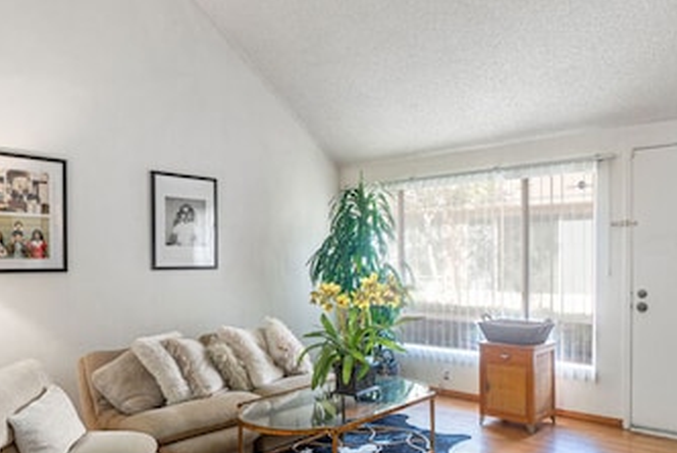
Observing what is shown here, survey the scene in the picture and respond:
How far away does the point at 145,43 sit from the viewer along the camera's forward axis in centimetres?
438

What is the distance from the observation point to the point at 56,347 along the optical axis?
12.4 feet

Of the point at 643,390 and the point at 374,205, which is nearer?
the point at 643,390

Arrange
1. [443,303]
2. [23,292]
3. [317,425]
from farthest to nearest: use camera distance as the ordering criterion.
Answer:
[443,303] > [23,292] > [317,425]

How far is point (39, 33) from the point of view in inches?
151

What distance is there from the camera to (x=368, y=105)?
5024mm

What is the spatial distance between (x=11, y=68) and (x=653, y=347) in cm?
482

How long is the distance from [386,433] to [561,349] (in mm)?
1665

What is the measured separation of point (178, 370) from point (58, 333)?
3.17ft

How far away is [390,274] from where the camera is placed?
17.4ft

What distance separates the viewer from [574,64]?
3.94m

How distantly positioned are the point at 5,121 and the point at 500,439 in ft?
13.1

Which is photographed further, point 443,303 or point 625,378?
point 443,303

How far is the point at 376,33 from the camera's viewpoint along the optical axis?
427 cm

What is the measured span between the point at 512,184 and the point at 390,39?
1.63 meters

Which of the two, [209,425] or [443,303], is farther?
[443,303]

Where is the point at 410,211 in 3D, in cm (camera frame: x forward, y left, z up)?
(563, -73, 13)

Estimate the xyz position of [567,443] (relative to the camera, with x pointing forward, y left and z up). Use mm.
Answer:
(3826, -1622, -1546)

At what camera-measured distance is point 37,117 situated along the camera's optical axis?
380 centimetres

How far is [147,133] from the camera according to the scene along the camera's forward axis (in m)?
4.36

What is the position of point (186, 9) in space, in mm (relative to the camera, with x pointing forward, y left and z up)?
(4647, 1217, 1717)

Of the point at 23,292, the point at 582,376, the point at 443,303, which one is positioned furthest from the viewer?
the point at 443,303

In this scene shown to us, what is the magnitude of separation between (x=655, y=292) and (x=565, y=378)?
979 millimetres
